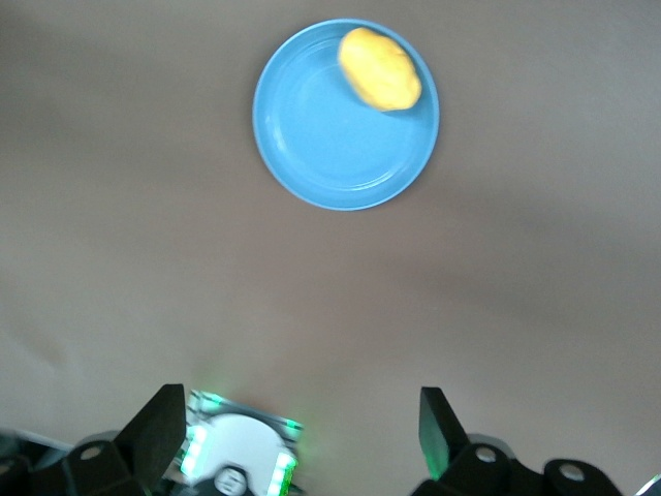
Which would take more wrapping paper to cover completely, the yellow potato or the light-blue plate at pixel column 345, row 155?
A) the yellow potato
B) the light-blue plate
Answer: B) the light-blue plate
After setting the jaws for the light-blue plate at pixel column 345, row 155 and then reaching for the yellow potato, is the jaw gap too narrow or too wide?
A) too narrow
B) too wide
Answer: B) too wide
